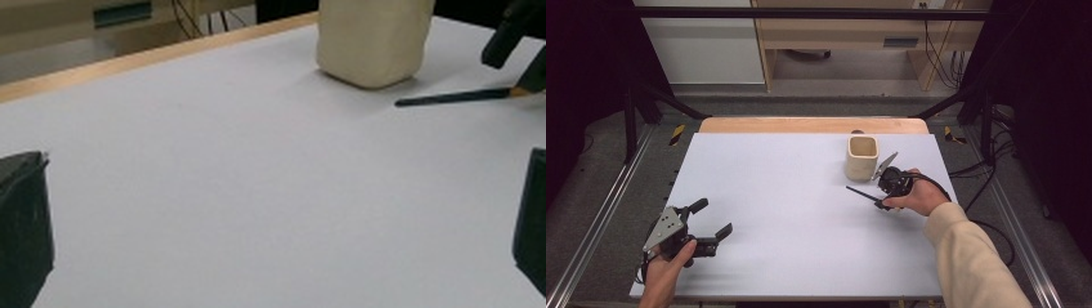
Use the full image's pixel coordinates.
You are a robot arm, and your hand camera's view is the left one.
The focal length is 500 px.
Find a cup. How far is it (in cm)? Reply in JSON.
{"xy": [377, 15], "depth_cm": 40.9}
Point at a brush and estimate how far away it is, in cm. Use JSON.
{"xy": [460, 97], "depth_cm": 42.8}
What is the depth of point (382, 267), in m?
0.25
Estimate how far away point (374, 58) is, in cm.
42.7
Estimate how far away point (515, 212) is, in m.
0.29
